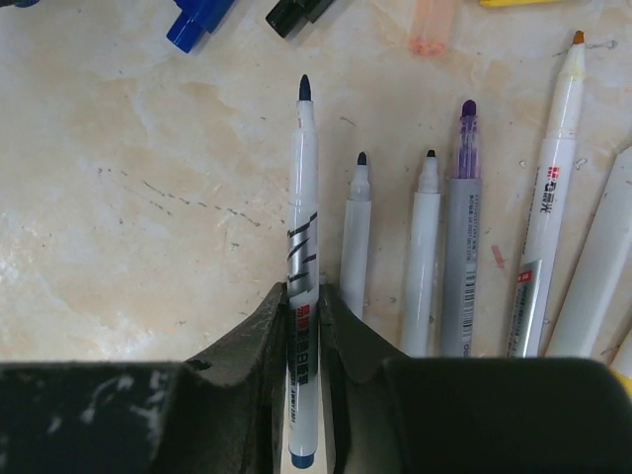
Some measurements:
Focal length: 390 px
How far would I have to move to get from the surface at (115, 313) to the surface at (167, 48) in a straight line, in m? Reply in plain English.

~0.109 m

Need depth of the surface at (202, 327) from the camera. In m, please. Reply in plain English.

About 0.161 m from the camera.

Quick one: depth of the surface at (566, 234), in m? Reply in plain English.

0.137 m.

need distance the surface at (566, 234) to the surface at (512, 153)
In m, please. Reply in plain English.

Around 0.035 m.

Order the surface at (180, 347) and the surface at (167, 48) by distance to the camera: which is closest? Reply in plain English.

Looks like the surface at (167, 48).

